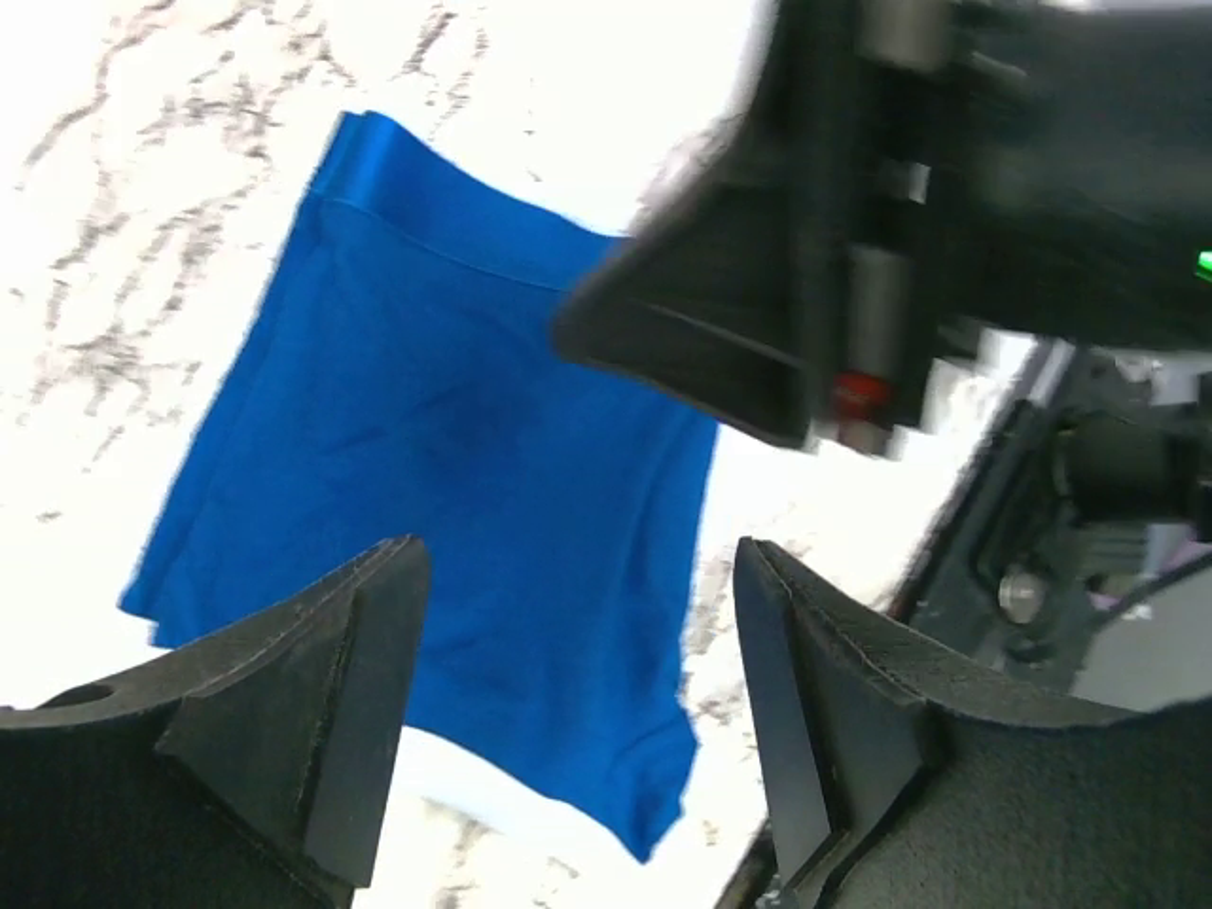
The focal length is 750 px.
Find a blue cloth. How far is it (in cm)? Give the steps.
Position in the image: (398, 398)
Endpoints: (233, 364), (690, 567)
Apparent size = √((690 - 233)² + (567 - 364)²) = 500 px
Physical size ≈ 17.4 cm
Depth = focal length · physical size / apparent size = 750 · 17.4 / 500 = 26.1 cm
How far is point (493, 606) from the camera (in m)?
0.252
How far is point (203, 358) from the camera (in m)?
0.220
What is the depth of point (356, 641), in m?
0.108
